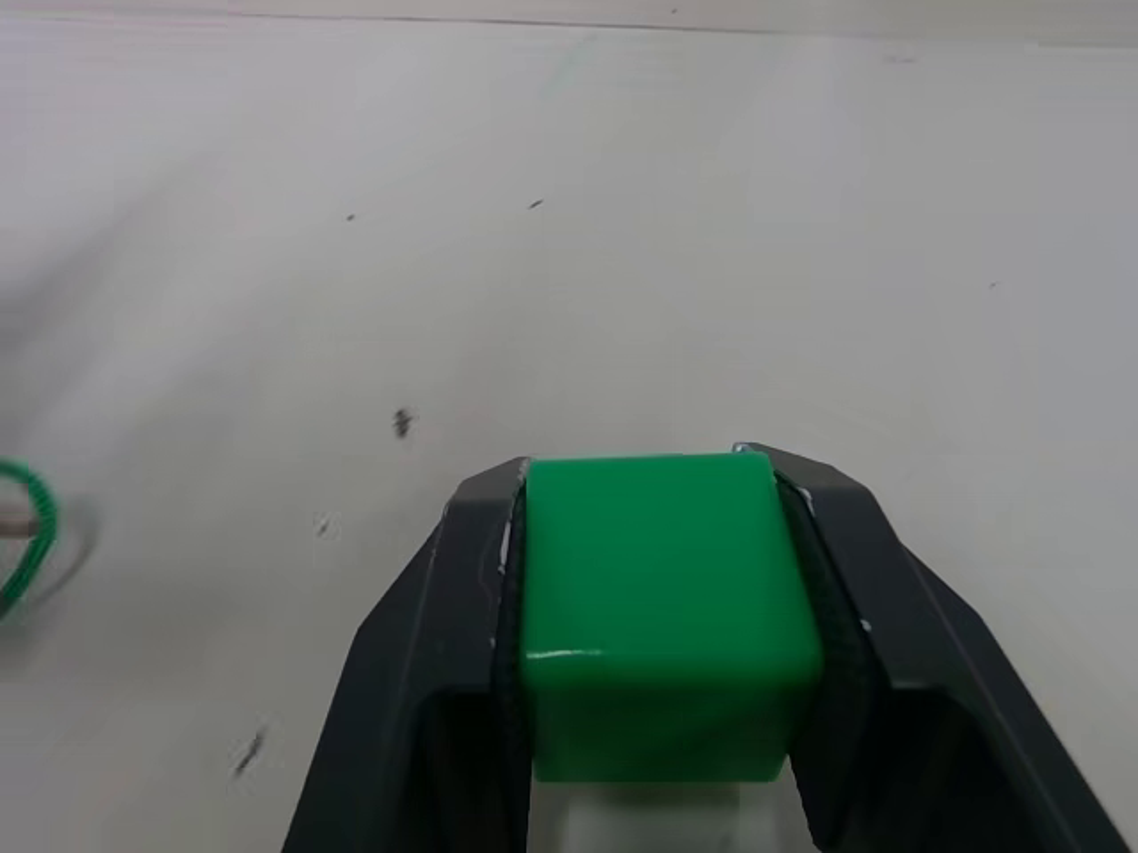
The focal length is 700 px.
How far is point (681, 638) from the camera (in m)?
0.07
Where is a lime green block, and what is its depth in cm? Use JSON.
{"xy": [673, 649], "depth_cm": 6.4}
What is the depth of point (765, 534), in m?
0.07
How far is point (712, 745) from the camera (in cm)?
7.1
